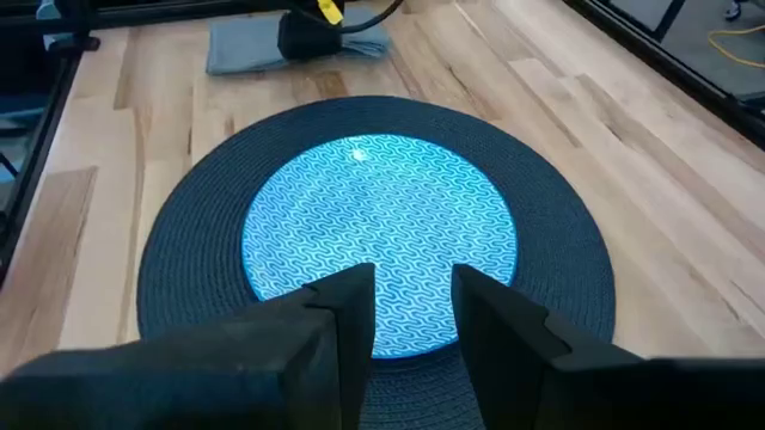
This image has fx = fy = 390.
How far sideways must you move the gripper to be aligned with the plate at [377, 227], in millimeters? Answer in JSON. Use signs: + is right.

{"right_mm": -13}

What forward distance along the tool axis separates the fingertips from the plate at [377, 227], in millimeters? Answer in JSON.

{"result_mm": 198}

